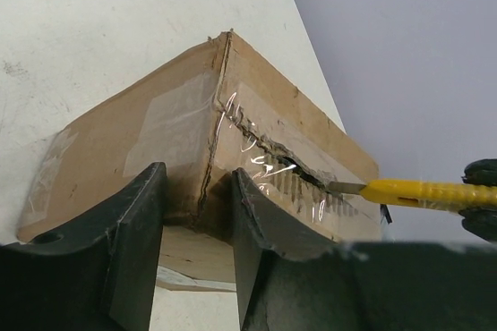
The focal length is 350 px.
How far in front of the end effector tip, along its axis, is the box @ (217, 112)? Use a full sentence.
The remaining forward travel before the fingers are even with the box is 23 mm.
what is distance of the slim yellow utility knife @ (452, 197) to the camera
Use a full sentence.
The photo places the slim yellow utility knife at a depth of 161 mm.
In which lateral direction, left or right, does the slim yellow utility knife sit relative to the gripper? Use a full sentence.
For alignment with the slim yellow utility knife, the direction of travel is right.
